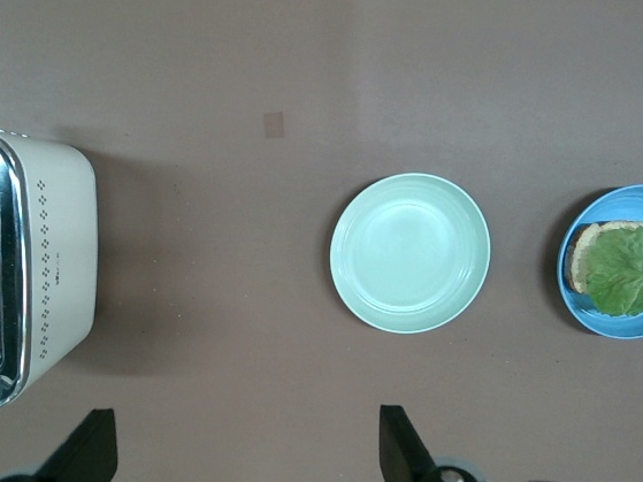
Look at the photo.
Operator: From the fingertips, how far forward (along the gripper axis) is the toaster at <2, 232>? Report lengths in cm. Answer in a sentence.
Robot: Ignoring sideways offset, the toaster at <2, 232> is ahead of the fingertips along the gripper's axis by 20.5cm.
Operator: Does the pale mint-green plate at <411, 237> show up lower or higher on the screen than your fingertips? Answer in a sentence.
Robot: The pale mint-green plate at <411, 237> is higher in the photo.
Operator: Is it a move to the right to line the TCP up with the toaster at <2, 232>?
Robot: No.
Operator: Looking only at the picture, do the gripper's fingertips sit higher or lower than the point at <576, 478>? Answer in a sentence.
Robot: The gripper's fingertips are higher in the picture.
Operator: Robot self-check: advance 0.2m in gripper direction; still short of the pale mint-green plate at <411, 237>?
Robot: Yes.
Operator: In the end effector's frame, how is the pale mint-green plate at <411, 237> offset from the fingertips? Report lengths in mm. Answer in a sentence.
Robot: The fingertips will meet the pale mint-green plate at <411, 237> after a gripper-frame move of 175mm to the right, 42mm up and 397mm forward.
